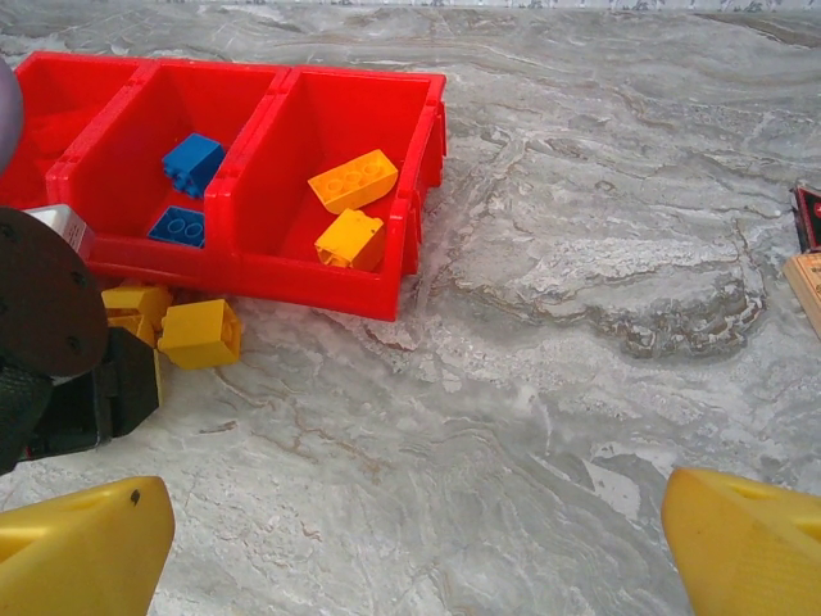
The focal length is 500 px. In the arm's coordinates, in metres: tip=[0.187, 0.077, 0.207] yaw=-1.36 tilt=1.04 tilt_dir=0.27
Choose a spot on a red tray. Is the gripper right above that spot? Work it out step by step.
Red tray: at (116, 114)
Spot straight below the gripper: (452, 591)
Gap right in the picture ≈ -0.228 m
Gap up in the picture ≈ 0.301 m
Picture right, in the arm's axes = (cos(yaw), sin(yaw)) = (cos(-1.36), sin(-1.36)) = (0.209, -0.978)
Picture up, in the arm's axes = (-sin(yaw), cos(yaw)) = (0.978, 0.209)
Move = gap right · picture right + gap up · picture up = -0.228 · (0.209, -0.978) + 0.301 · (0.978, 0.209) = (0.247, 0.286) m
Target = tip + move = (0.187, 0.077) + (0.247, 0.286) = (0.434, 0.363) m
Distance to move = √(0.247² + 0.286²) = 0.378 m
Lined up (within 0.02 m)? 0.378 ≥ 0.02, so no
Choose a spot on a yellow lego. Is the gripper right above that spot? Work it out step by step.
Yellow lego: at (363, 180)
Spot straight below the gripper: (452, 591)
Gap right in the picture ≈ -0.053 m
Gap up in the picture ≈ 0.278 m
Picture right, in the arm's axes = (cos(yaw), sin(yaw)) = (cos(-1.36), sin(-1.36)) = (0.209, -0.978)
Picture up, in the arm's axes = (-sin(yaw), cos(yaw)) = (0.978, 0.209)
Move = gap right · picture right + gap up · picture up = -0.053 · (0.209, -0.978) + 0.278 · (0.978, 0.209) = (0.261, 0.110) m
Target = tip + move = (0.187, 0.077) + (0.261, 0.110) = (0.448, 0.187) m
Distance to move = √(0.261² + 0.110²) = 0.283 m
Lined up (within 0.02 m)? 0.283 ≥ 0.02, so no
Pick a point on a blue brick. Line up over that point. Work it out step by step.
Blue brick: at (181, 225)
Spot straight below the gripper: (452, 591)
Gap right in the picture ≈ -0.192 m
Gap up in the picture ≈ 0.245 m
Picture right, in the arm's axes = (cos(yaw), sin(yaw)) = (cos(-1.36), sin(-1.36)) = (0.209, -0.978)
Picture up, in the arm's axes = (-sin(yaw), cos(yaw)) = (0.978, 0.209)
Move = gap right · picture right + gap up · picture up = -0.192 · (0.209, -0.978) + 0.245 · (0.978, 0.209) = (0.199, 0.239) m
Target = tip + move = (0.187, 0.077) + (0.199, 0.239) = (0.386, 0.316) m
Distance to move = √(0.199² + 0.239²) = 0.311 m
Already lined up (within 0.02 m)? 0.311 ≥ 0.02, so no
